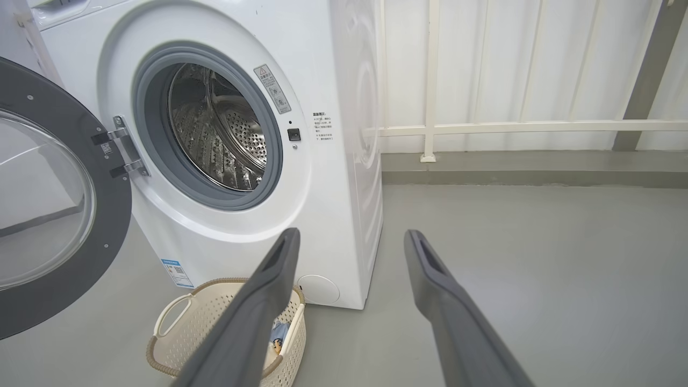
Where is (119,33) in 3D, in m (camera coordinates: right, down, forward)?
(-0.379, -0.274, 0.437)

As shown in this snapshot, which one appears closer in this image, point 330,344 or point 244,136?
point 330,344

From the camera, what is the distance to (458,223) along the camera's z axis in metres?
0.919

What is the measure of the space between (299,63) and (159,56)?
0.850 ft

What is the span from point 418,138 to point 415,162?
11.7 centimetres

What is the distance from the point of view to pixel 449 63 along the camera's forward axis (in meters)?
1.065

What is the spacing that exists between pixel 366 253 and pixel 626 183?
110.5cm

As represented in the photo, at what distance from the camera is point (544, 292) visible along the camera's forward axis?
2.053 ft

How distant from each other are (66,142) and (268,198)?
0.363 m

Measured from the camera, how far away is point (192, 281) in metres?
0.737

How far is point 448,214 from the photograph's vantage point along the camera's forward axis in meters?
0.976

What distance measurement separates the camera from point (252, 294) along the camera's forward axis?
0.072 metres

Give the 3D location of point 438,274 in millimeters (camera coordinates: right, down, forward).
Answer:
(30, 25, 82)

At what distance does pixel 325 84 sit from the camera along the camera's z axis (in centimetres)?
39.5

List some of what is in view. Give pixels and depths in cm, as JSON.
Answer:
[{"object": "white railing", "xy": [510, 128], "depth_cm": 108.3}, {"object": "low kerb", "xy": [532, 169], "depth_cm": 107.1}]

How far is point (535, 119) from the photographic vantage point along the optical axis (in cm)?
106.7

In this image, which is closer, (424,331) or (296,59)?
(296,59)
